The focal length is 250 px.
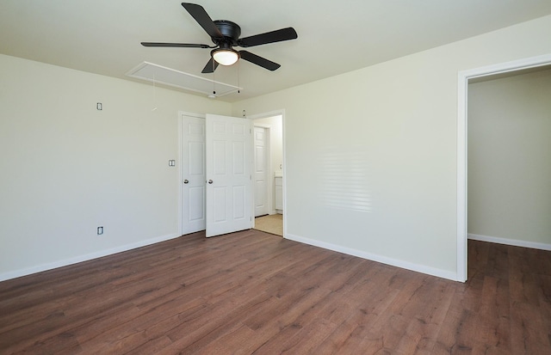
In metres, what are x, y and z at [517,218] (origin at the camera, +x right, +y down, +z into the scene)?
(3.64, 0.62, 3.80)

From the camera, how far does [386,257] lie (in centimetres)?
322

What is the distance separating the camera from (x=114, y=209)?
372 cm

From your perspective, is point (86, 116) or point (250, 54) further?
point (86, 116)

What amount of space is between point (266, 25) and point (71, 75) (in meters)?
2.76

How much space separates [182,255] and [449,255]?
3.34 metres

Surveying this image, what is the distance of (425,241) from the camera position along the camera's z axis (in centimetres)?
292

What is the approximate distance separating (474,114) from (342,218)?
2797 millimetres

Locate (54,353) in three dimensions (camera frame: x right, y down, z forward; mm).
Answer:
(-1521, 1216, 1742)

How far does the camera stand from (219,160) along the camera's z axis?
455cm

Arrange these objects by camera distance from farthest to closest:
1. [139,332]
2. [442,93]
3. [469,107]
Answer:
1. [469,107]
2. [442,93]
3. [139,332]

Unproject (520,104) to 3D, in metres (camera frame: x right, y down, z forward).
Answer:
(3.59, -1.07, 3.71)

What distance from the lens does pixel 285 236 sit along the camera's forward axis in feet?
14.3

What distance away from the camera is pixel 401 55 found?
296 cm

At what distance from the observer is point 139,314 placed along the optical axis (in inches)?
86.5

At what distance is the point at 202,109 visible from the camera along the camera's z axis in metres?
4.73

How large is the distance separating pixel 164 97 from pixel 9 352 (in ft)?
11.6

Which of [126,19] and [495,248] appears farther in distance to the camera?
[495,248]

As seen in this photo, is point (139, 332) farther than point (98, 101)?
No

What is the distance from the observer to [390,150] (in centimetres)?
315

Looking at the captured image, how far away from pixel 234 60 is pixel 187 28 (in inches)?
21.7

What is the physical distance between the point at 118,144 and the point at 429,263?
4407mm

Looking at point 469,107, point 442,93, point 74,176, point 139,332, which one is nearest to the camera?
point 139,332
